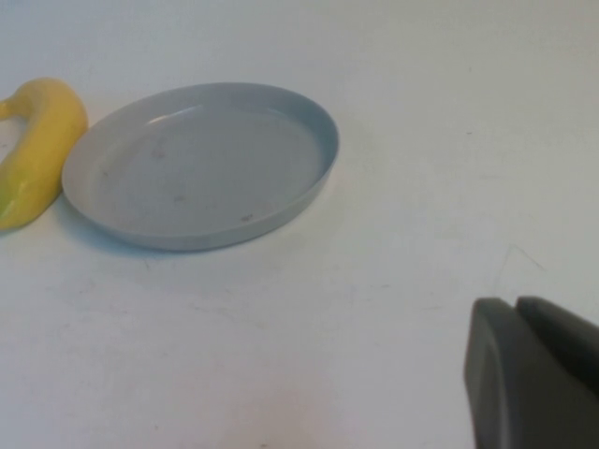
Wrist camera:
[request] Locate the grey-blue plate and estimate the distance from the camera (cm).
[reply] (201, 164), 41.8cm
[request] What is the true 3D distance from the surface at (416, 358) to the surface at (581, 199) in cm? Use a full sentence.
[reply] Measured in 3D, the distance from the surface at (416, 358) to the surface at (581, 199) is 16.4cm.
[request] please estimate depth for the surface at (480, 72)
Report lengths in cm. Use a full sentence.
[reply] Along the camera's viewing axis, the surface at (480, 72) is 49.2cm out.
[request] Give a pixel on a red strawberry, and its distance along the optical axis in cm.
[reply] I can't find the red strawberry in this picture.
